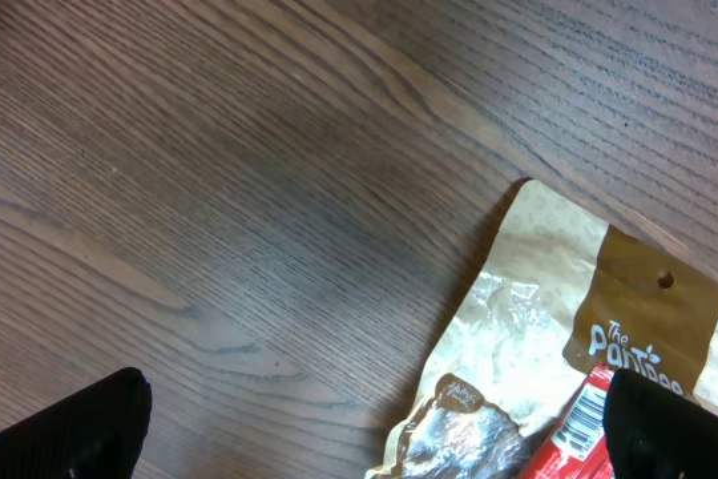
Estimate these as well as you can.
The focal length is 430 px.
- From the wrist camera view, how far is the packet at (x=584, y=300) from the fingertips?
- 13.5 cm
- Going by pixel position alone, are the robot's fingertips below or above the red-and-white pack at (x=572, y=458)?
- above
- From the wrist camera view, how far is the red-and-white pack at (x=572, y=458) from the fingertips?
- 14.2 cm
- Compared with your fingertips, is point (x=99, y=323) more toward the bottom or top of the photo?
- top
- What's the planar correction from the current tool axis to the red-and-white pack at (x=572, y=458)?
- 8.9 cm right, then 9.6 cm down
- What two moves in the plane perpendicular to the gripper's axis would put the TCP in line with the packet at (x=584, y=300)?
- 9.5 cm right, then 3.5 cm down
